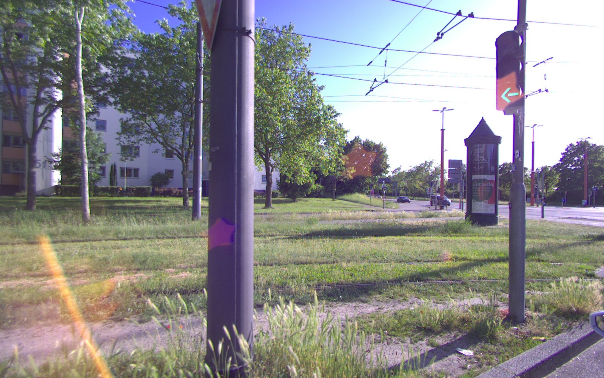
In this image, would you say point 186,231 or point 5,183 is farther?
point 5,183

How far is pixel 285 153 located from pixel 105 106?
972 inches

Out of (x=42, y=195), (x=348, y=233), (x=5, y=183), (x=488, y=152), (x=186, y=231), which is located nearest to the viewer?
(x=186, y=231)

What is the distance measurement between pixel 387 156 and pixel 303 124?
45.3 meters

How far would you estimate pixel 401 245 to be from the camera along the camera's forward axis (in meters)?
8.78

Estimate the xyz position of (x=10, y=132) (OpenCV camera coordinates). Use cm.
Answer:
(-3225, -624, 3404)

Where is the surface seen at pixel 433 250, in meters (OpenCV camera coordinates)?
(3.34, 1.48, 8.00)

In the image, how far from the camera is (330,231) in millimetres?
11142

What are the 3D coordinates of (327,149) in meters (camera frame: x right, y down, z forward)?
(2.03, -3.48, 26.75)

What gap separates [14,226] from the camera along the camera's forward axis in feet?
28.5

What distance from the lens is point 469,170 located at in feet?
53.0

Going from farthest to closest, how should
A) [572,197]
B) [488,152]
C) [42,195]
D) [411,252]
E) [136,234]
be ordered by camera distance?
[572,197] → [42,195] → [488,152] → [136,234] → [411,252]

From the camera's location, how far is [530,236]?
1172 centimetres

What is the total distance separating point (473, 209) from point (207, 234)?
1335 cm

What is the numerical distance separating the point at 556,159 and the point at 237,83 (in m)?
96.5

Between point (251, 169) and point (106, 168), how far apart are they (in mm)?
44090

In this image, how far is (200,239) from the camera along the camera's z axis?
8851 mm

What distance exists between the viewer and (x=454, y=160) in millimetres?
42432

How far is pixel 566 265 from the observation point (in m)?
7.09

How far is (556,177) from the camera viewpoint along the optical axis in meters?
74.1

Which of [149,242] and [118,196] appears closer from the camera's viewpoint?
[149,242]

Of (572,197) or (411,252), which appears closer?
(411,252)

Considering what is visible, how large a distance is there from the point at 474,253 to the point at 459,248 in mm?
456
